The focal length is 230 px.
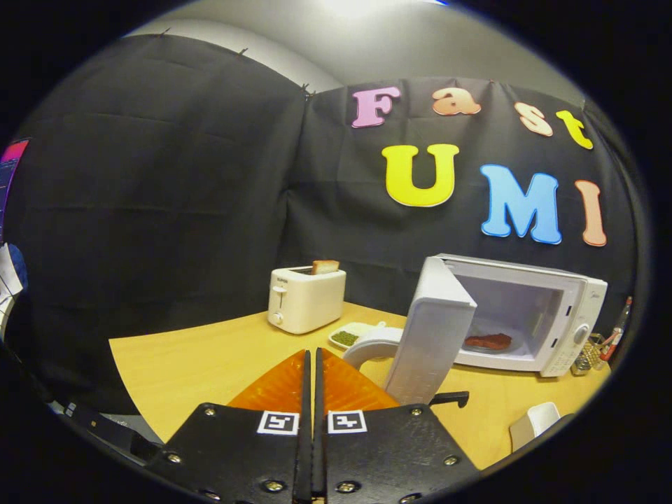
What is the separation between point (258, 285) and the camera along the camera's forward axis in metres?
1.002

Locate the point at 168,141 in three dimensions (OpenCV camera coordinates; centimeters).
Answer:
(-61.0, -48.8, 58.8)

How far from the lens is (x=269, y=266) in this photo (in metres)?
1.037

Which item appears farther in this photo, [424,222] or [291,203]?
[291,203]

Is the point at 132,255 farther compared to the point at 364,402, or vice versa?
the point at 132,255

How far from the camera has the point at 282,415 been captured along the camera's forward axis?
0.062 m

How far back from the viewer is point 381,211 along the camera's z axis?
2.957 feet

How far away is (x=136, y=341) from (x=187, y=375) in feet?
0.673

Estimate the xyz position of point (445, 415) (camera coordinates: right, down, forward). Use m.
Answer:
(0.177, 0.281, 0.231)

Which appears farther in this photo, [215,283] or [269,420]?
[215,283]

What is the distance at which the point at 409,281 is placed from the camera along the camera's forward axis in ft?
2.696

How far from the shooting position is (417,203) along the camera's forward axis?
0.832 m

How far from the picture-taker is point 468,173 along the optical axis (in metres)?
0.729

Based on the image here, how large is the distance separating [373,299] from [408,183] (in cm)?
54.9

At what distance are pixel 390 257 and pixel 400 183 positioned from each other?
0.346m

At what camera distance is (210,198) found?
79.0cm

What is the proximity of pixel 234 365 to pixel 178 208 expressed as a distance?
2.207 ft
